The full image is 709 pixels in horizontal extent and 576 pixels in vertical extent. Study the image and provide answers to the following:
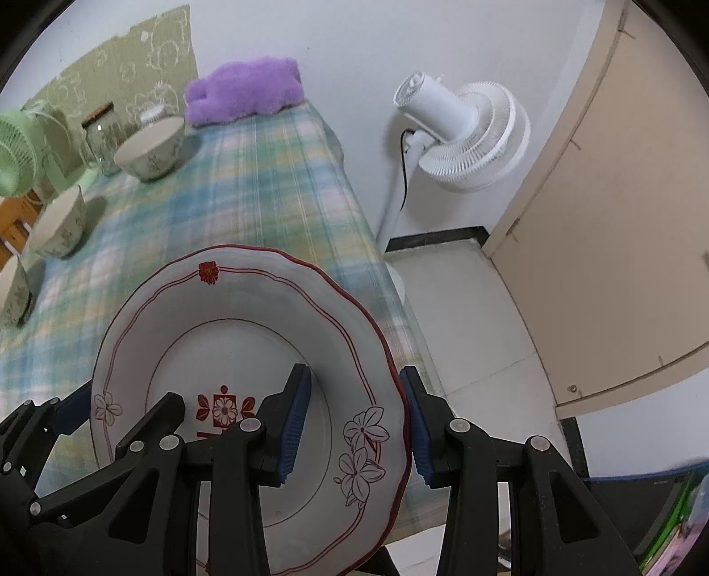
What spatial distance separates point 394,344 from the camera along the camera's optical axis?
227mm

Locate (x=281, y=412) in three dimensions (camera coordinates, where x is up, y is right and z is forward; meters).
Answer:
(-0.040, -0.024, 0.080)

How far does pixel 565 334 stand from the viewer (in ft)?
2.698

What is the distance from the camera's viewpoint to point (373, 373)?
100 mm

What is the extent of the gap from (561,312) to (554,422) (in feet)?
1.577

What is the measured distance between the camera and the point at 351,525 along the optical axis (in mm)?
75

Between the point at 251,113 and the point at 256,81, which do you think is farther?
the point at 251,113

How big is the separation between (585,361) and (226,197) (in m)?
1.167

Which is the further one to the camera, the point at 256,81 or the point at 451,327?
the point at 451,327

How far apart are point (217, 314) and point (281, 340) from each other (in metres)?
0.038

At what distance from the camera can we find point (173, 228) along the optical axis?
27.5 cm

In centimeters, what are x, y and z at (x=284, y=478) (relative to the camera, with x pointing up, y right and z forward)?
(-5.2, -1.9, 6.1)

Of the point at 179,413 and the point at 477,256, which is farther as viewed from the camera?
the point at 477,256

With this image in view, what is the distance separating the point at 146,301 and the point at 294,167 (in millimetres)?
278

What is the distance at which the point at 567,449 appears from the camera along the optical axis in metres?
0.770

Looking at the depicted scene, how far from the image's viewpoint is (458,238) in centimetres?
122.6

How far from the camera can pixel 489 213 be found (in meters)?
1.081

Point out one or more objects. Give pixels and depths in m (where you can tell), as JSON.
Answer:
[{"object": "beige door", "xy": [601, 221]}, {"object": "white standing fan", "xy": [463, 131], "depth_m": 0.450}]
